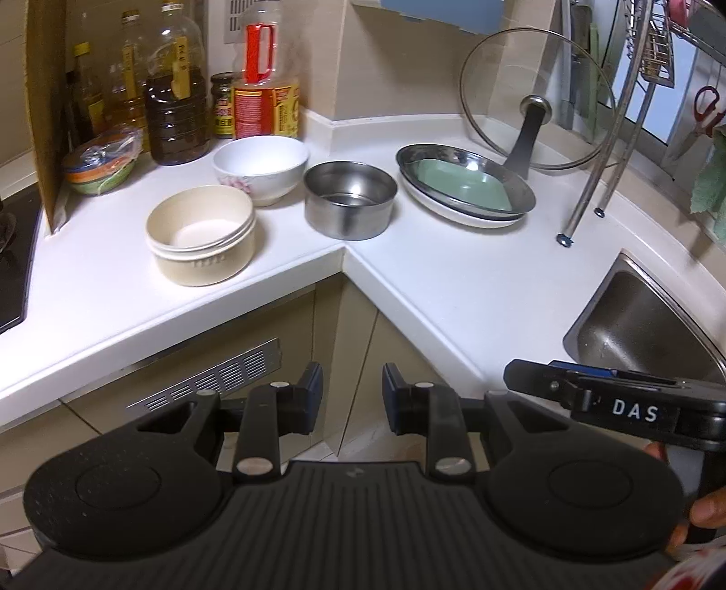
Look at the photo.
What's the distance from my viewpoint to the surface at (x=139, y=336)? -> 0.265 meters.
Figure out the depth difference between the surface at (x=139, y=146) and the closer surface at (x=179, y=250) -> 0.142 meters.
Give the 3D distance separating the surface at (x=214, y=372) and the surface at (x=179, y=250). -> 0.198 meters.
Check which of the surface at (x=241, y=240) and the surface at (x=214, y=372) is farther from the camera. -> The surface at (x=214, y=372).
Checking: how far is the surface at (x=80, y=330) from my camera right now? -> 0.251 meters.
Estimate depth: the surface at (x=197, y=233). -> 0.369 meters.
